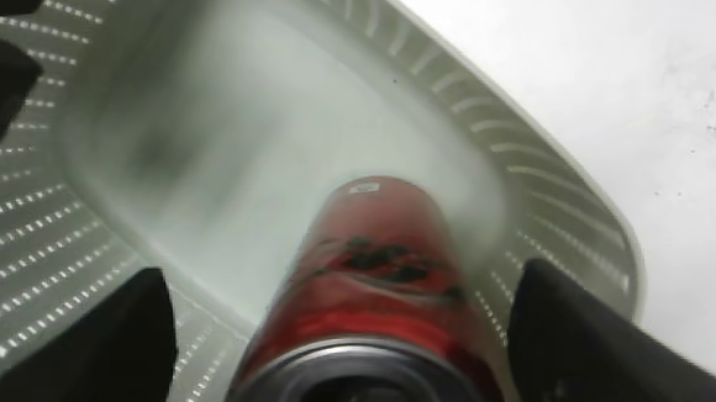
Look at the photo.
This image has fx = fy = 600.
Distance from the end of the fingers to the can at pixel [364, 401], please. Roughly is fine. 1 in
